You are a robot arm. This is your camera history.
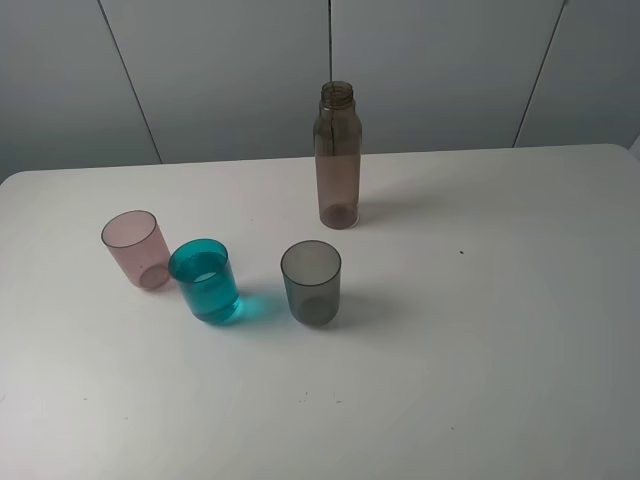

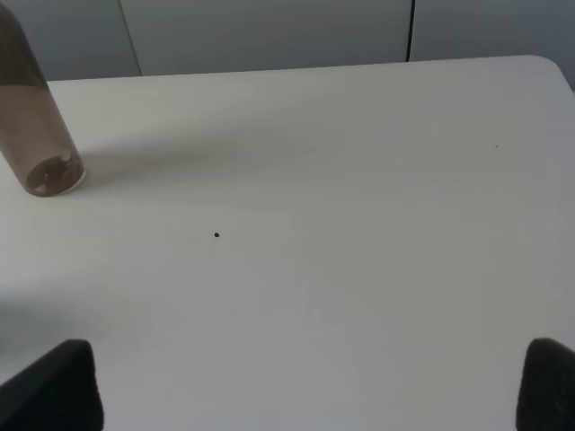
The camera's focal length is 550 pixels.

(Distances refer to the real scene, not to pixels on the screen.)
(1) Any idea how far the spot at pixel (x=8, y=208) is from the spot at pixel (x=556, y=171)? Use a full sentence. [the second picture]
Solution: The distance from the spot at pixel (x=8, y=208) to the spot at pixel (x=556, y=171) is 49.1 cm.
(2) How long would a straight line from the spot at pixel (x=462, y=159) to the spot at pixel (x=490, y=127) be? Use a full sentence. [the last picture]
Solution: The direct distance between the spot at pixel (x=462, y=159) and the spot at pixel (x=490, y=127) works out to 5.9 cm.
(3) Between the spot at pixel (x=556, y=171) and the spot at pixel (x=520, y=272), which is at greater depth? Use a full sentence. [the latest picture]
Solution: Of the spot at pixel (x=556, y=171) and the spot at pixel (x=520, y=272), the camera is farther from the spot at pixel (x=556, y=171).
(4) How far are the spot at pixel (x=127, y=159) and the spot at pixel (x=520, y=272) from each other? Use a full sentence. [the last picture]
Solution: The actual distance between the spot at pixel (x=127, y=159) and the spot at pixel (x=520, y=272) is close to 36.7 cm.
